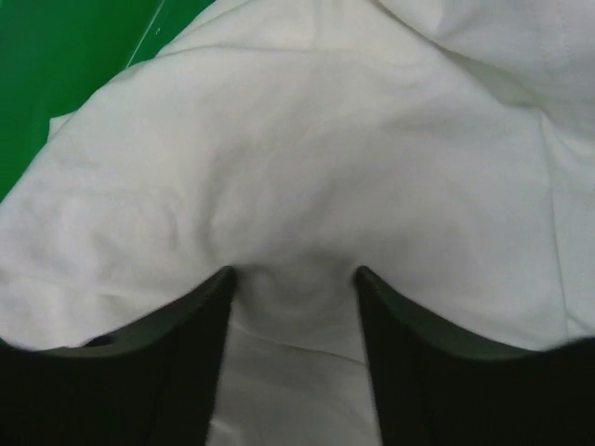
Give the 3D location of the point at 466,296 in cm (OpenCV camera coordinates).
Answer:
(6.5, 2.7, 14.0)

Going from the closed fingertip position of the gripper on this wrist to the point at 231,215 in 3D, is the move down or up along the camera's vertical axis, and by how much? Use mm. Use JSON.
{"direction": "up", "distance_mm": 24}

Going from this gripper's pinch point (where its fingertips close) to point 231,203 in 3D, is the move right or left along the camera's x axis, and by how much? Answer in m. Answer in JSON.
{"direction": "left", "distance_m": 0.024}

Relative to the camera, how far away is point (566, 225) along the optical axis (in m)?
0.147

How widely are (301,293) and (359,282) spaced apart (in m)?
0.023

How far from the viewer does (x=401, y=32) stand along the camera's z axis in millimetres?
136

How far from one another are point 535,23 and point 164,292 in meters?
0.154

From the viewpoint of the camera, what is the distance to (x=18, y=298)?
0.144 m

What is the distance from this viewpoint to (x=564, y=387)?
0.038 meters

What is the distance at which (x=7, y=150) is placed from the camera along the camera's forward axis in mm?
148

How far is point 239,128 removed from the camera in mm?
139

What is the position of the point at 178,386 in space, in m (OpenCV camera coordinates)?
(-0.027, 0.037, 0.083)

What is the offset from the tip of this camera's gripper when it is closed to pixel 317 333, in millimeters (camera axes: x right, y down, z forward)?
(9, 24, 0)

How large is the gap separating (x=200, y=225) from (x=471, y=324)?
11.2 cm

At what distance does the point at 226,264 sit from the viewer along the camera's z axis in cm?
14.3

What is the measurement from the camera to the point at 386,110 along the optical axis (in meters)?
0.140

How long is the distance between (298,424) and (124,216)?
0.370ft

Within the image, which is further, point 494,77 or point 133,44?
point 133,44

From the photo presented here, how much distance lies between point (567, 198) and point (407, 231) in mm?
69

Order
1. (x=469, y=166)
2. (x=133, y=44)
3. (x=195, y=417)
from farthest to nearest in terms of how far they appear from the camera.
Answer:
(x=133, y=44) > (x=469, y=166) > (x=195, y=417)

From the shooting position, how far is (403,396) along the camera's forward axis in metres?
0.085

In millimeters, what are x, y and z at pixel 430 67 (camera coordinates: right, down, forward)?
(50, -60, 137)

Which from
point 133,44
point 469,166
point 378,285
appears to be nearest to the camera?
point 378,285

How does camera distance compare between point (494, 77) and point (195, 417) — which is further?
point (494, 77)

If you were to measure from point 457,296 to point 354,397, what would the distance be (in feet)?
0.196

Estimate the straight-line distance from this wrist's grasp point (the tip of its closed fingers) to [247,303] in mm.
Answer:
22

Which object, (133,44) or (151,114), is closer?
(151,114)
